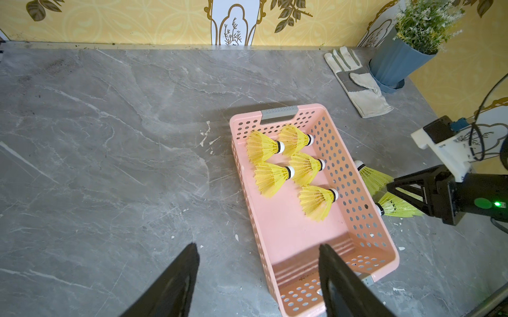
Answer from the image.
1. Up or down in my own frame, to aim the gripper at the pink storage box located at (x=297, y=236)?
down
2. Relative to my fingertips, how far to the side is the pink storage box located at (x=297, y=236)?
right: 0.080 m
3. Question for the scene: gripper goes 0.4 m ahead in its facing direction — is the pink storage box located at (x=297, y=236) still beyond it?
no
